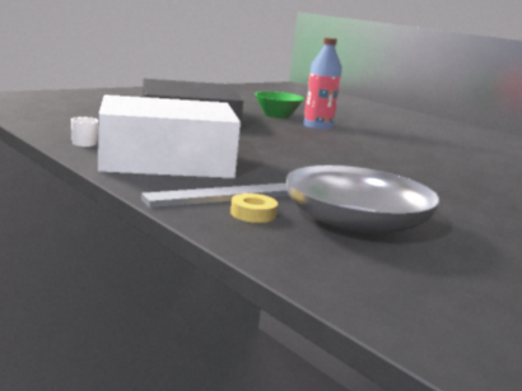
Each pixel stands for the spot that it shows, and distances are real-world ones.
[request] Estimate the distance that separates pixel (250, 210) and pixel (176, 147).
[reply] About 21.2 centimetres
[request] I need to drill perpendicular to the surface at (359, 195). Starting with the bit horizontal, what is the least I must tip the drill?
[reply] About 61 deg
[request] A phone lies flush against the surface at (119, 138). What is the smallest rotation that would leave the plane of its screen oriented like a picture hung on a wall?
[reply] About 0 deg
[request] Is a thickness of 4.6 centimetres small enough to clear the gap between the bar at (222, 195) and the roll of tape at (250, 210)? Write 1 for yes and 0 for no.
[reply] 0
